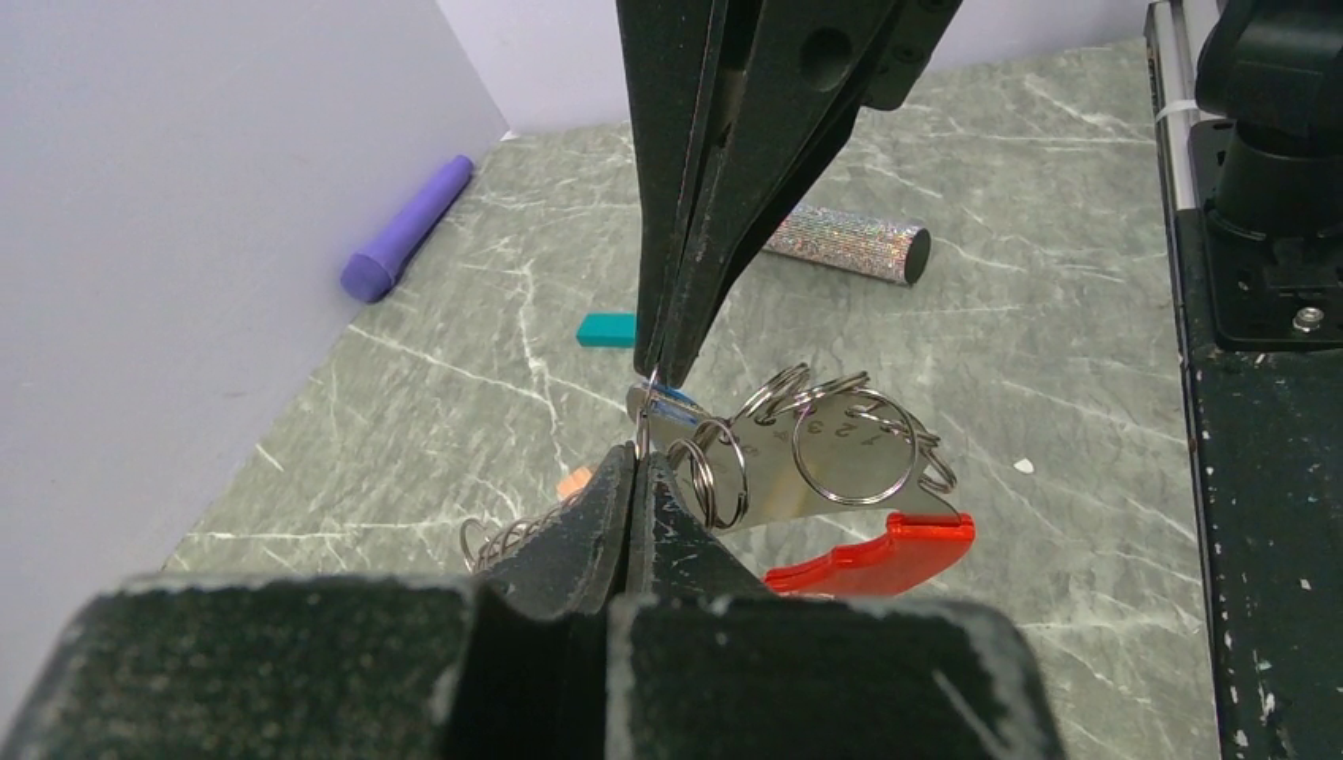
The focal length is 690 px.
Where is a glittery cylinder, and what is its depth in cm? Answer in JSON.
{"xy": [856, 244], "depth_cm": 47.6}
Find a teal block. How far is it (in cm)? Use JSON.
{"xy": [608, 325], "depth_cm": 54.1}
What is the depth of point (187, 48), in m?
0.57
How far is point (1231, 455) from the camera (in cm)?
32.6
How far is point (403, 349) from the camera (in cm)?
64.6
